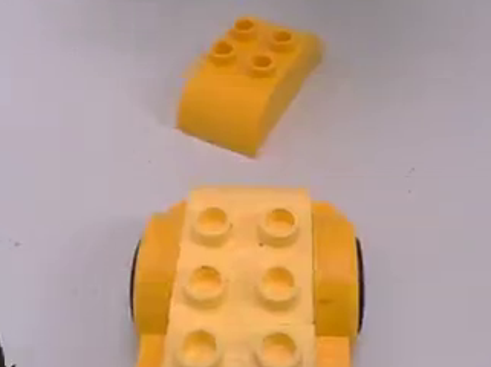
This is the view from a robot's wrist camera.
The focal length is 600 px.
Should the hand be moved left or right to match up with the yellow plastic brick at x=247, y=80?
left
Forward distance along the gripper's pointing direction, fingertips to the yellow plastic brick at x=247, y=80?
~129 millimetres
